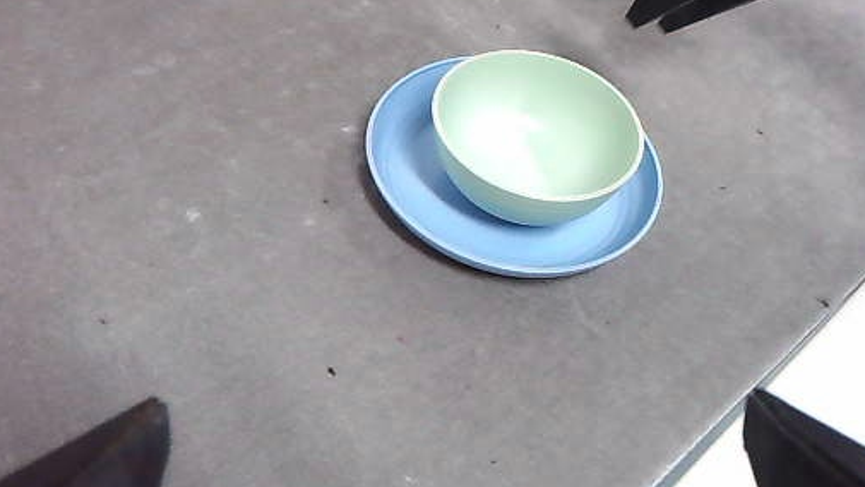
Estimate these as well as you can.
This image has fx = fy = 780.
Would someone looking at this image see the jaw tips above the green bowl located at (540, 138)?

No.

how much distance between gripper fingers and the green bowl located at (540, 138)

441 mm.

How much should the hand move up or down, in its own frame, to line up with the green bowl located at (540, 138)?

Down 61 mm.

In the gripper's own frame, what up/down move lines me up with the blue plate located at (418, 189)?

Down 82 mm.

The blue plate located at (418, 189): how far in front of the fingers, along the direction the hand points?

378 mm.

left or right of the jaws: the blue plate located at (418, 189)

Left.

